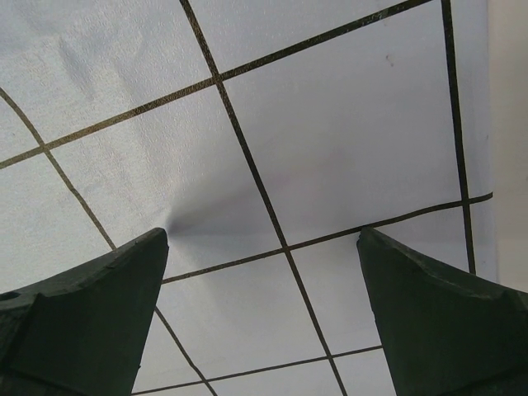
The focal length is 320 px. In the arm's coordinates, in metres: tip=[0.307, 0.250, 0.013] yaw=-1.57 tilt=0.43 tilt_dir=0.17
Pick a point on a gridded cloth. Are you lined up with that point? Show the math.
Gridded cloth: pixel (262, 129)
Spot straight below the gripper: (262, 232)
Offset right in the image ≈ 0.001 m
Offset up in the image ≈ 0.049 m
Image right, in the arm's axes = (cos(yaw), sin(yaw)) = (cos(-1.57), sin(-1.57)) = (0.001, -1.000)
Image up, in the arm's axes = (-sin(yaw), cos(yaw)) = (1.000, 0.001)
Move = offset right × image right + offset up × image up = 0.001 × (0.001, -1.000) + 0.049 × (1.000, 0.001) = (0.049, -0.001) m
Goal = tip + move = (0.307, 0.250) + (0.049, -0.001) = (0.356, 0.249) m
Distance to move = √(0.049² + (-0.001)²) = 0.049 m
Lined up (within 0.02 m)? 0.049 ≥ 0.02, so no
